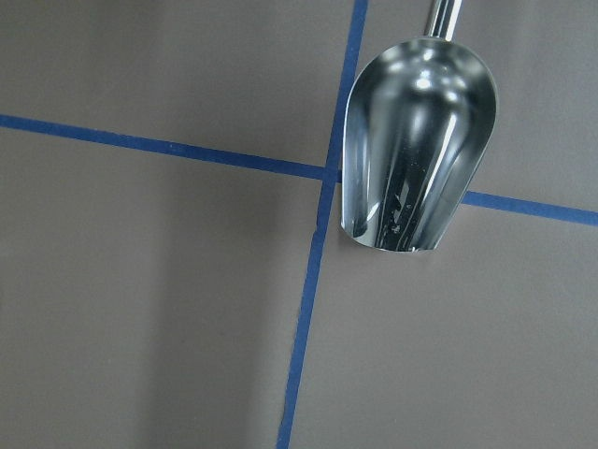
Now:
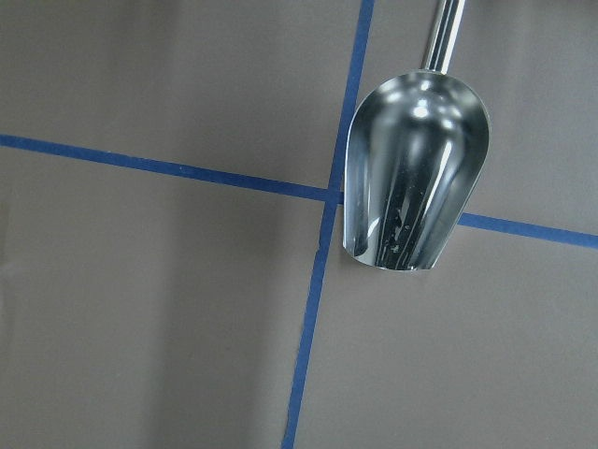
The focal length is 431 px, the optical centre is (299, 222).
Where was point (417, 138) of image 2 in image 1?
[419, 112]
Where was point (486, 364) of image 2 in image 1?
[490, 348]
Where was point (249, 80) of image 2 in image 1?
[241, 52]
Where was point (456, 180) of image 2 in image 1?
[461, 155]
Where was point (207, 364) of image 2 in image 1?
[202, 350]
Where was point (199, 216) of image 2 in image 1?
[191, 196]
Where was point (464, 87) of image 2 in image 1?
[470, 55]
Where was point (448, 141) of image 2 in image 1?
[453, 115]
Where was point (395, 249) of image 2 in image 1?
[396, 229]
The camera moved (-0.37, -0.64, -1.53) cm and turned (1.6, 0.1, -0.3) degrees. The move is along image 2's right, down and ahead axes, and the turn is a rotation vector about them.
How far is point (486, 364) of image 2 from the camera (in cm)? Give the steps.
Same point in image 1: (490, 348)
Lens distortion: small
Corrected for the turn = (490, 348) rotated by (-1.6, -0.1, 0.3) degrees = (490, 362)
Shift in x = 490 − 486 = 4 px, too small to triangulate
Depth ≈ 34.8 cm
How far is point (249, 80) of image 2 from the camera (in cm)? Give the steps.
Same point in image 1: (241, 52)
Lens distortion: small
Corrected for the turn = (241, 52) rotated by (-1.6, -0.1, 0.3) degrees = (242, 65)
Shift in y = 65 − 80 = -15 px
Pixels from centre = 65 − 222 = -157 px
Depth = (focal length × move down − pixels from centre × move ahead) / shift = (431 × (-0.64) − (-157) × (-1.53)) / (-15) = (-275.84 − 240.21) / (-15) = -516.05 / (-15) = 34.4 cm
